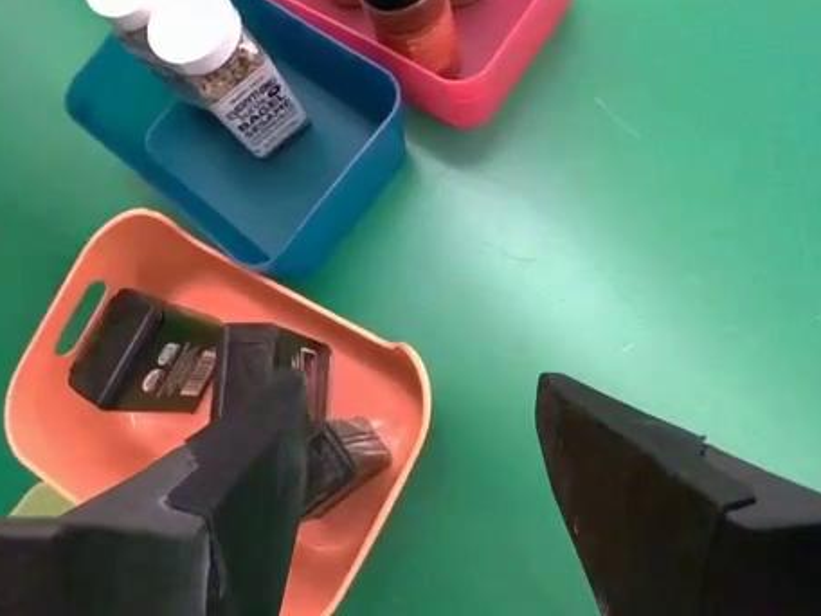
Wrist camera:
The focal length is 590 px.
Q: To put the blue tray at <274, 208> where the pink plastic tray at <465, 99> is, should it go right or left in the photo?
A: Right
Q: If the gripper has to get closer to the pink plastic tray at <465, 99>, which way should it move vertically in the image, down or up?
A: Up
